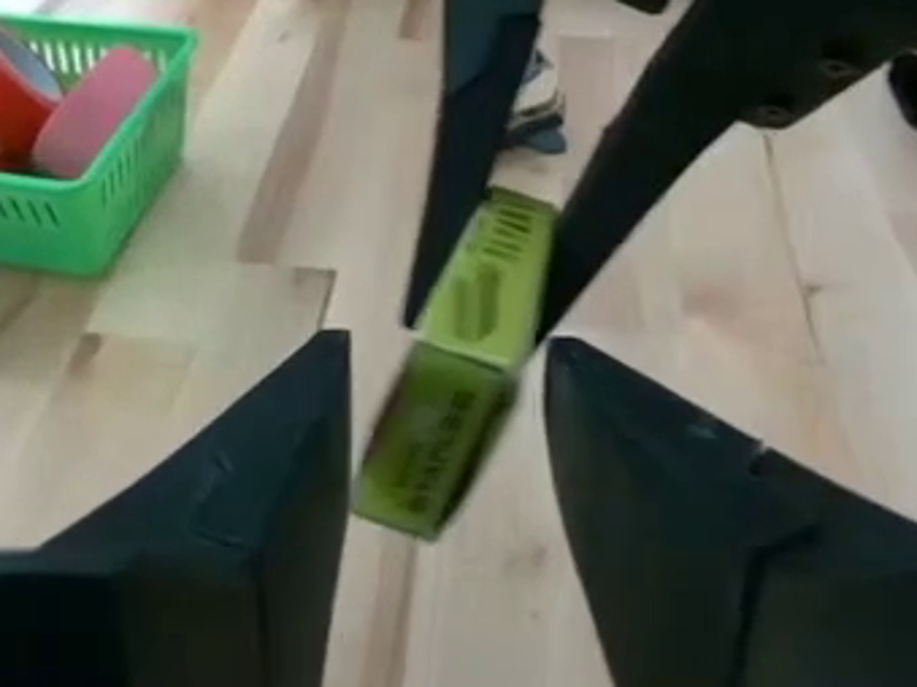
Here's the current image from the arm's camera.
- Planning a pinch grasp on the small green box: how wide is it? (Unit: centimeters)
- 1.3 centimetres
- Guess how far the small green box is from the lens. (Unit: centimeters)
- 10.2 centimetres
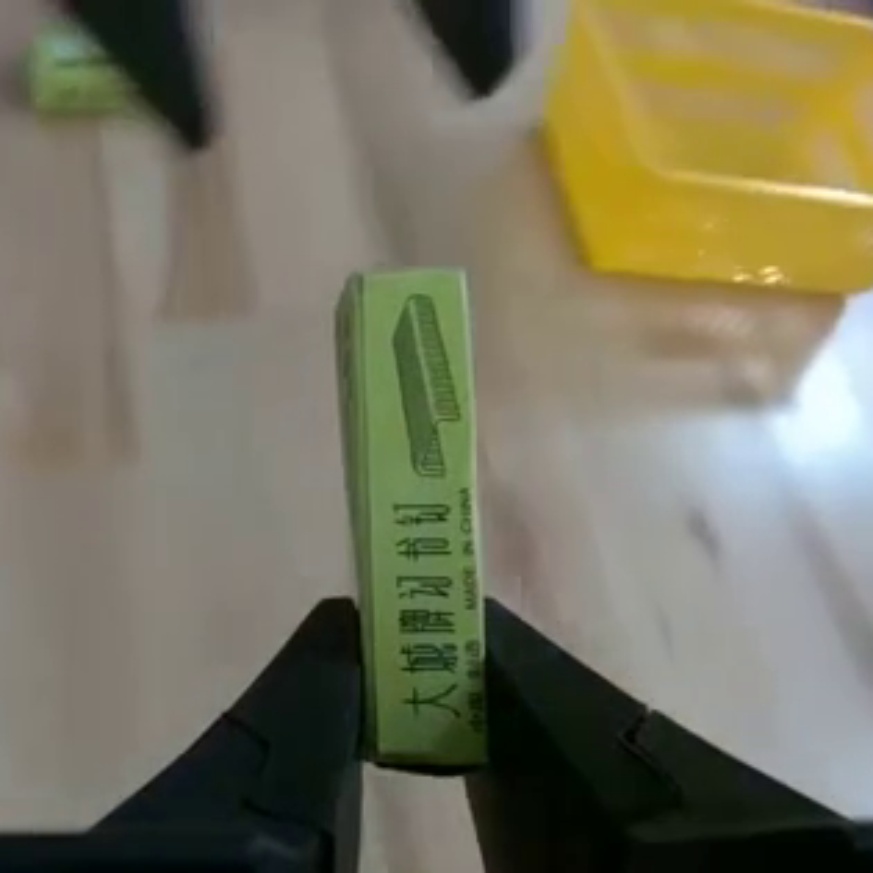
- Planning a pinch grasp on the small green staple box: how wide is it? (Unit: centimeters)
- 1.2 centimetres
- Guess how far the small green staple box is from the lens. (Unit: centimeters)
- 9.2 centimetres
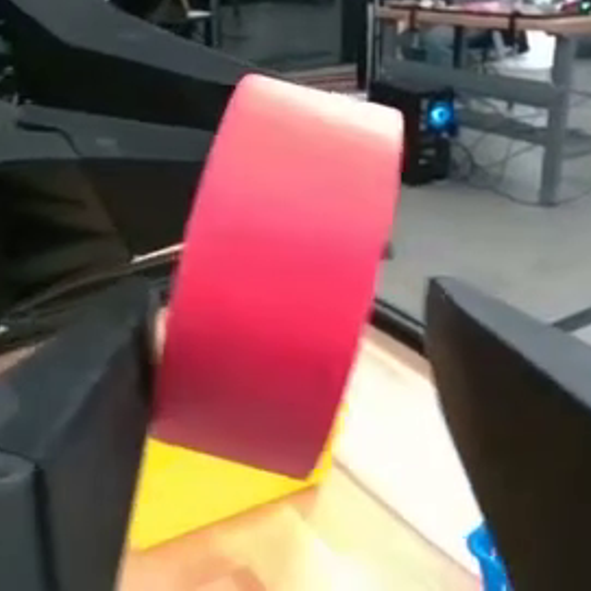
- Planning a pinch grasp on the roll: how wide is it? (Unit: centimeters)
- 2.4 centimetres
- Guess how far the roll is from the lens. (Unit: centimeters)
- 9.0 centimetres
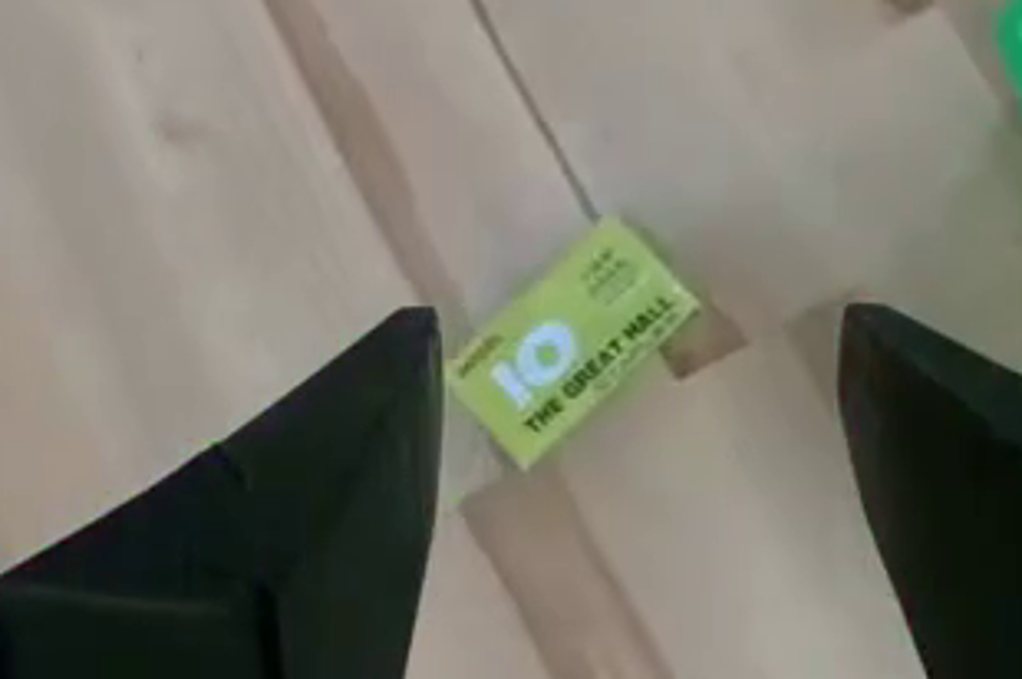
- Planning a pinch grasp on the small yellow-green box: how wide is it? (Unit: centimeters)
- 2.9 centimetres
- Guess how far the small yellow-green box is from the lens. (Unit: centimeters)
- 22.4 centimetres
